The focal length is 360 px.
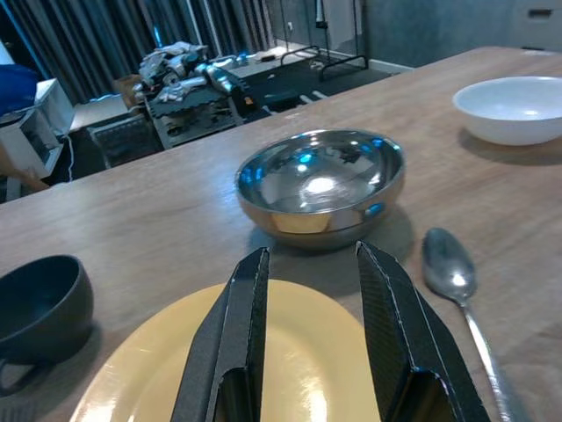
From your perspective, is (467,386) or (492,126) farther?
(492,126)

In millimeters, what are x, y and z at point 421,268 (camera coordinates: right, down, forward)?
(117, 50, 305)

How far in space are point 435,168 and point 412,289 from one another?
382mm

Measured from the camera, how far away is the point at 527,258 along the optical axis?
0.292m

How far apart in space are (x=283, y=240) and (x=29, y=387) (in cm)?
23.4

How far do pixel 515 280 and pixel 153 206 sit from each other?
1.369 feet

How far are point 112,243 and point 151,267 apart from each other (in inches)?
3.34

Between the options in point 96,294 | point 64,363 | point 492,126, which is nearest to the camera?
point 64,363

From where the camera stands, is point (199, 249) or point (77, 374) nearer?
point (77, 374)

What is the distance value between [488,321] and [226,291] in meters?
0.241

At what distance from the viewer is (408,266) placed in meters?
0.309

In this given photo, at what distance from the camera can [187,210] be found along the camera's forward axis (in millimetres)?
455

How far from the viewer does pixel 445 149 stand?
457mm

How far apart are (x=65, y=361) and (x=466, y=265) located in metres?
0.335

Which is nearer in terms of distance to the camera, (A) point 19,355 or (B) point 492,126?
(A) point 19,355

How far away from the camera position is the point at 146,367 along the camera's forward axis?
0.265 m

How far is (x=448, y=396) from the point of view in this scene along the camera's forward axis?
0.061m

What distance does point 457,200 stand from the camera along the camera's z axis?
1.214 feet

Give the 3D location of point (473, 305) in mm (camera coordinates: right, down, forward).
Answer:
(142, 71, 266)

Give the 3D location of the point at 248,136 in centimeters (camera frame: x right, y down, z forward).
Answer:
(-6.1, -12.8, 62.1)

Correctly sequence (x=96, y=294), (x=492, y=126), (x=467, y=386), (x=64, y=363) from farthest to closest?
(x=492, y=126)
(x=96, y=294)
(x=64, y=363)
(x=467, y=386)

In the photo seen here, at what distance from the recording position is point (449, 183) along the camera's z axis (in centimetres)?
39.7

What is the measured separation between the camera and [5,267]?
1.399 feet
